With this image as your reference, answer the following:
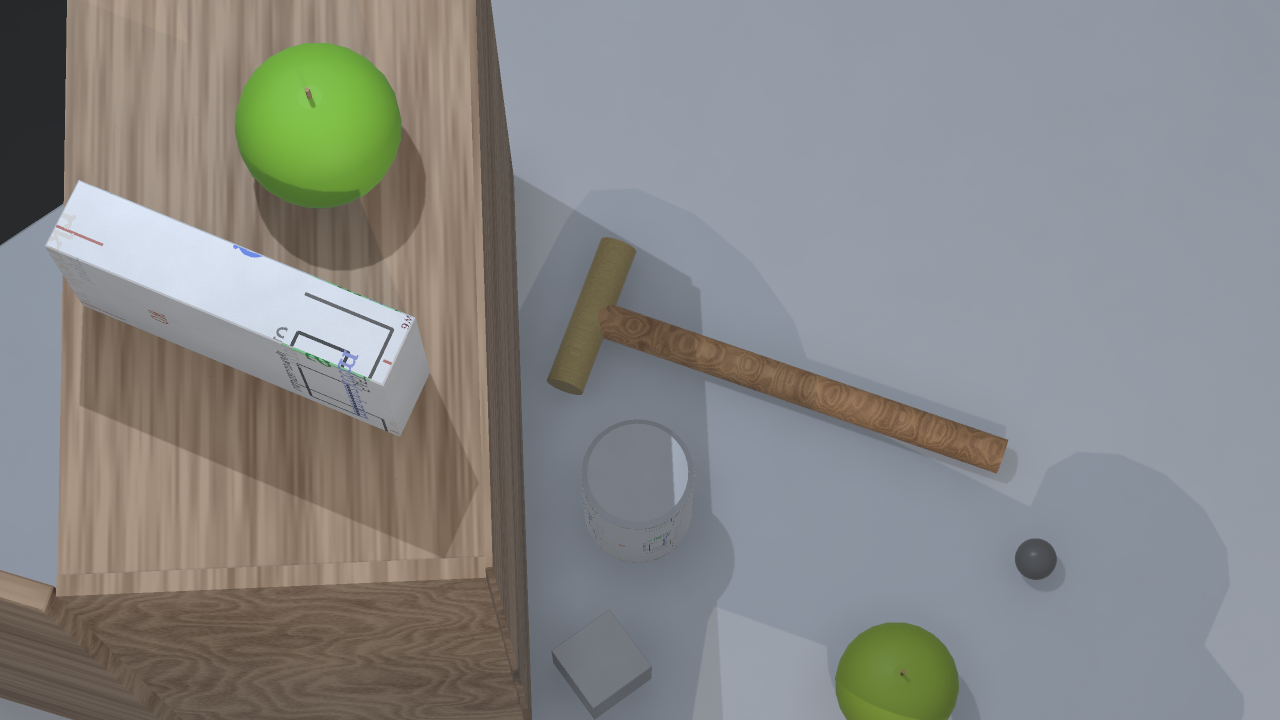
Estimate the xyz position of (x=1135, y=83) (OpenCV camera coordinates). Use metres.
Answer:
(0.359, -0.200, 1.975)

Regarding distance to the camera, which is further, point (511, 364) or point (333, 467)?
point (511, 364)

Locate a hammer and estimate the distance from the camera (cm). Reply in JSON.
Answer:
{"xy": [744, 368], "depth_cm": 188.8}

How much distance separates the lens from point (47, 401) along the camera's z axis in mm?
1908

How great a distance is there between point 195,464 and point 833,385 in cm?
62.8

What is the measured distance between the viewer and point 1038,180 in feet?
6.41

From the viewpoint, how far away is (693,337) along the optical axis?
189.6 centimetres

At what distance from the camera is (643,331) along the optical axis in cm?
189.5

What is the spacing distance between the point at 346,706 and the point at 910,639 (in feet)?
1.22

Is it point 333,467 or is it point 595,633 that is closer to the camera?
point 333,467

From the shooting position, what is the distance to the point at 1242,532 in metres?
1.88

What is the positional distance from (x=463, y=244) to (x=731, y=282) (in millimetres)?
551

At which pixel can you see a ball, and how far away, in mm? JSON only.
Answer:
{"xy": [1035, 559], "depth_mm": 1846}

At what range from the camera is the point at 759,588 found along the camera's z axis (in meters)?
1.87

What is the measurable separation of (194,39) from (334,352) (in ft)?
0.78

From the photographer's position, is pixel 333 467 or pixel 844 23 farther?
pixel 844 23

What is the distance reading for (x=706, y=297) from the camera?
1.93 meters

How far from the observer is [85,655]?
4.820ft

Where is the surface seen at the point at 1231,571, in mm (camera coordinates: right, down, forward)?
(406, 145, 1873)
